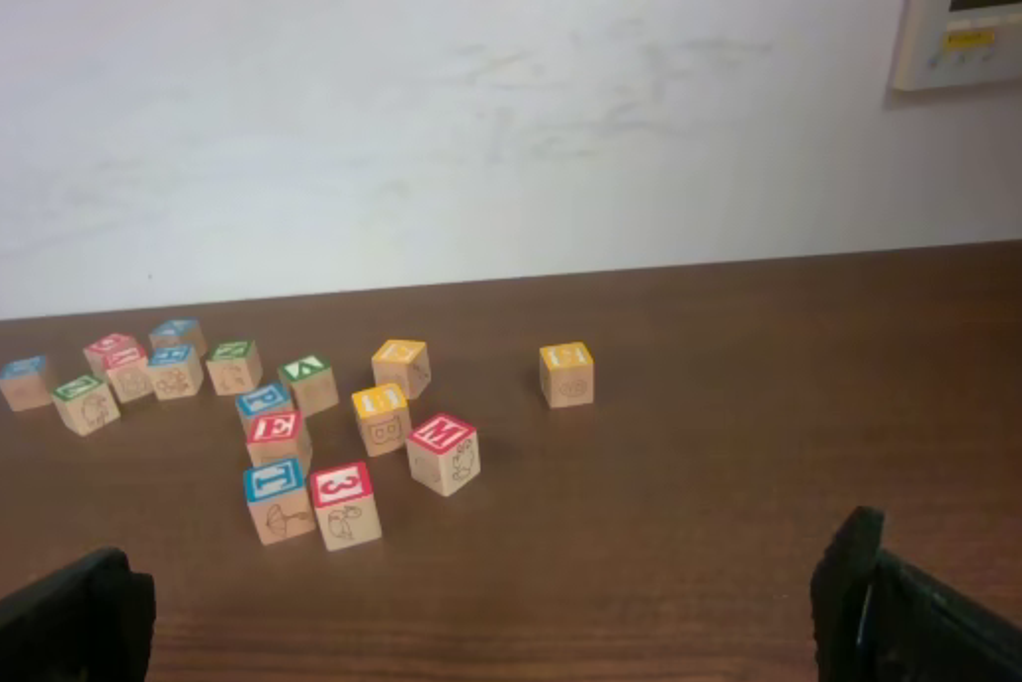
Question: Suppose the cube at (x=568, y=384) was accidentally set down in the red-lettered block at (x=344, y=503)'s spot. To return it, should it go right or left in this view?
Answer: right

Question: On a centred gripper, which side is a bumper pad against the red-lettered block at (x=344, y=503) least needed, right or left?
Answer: right

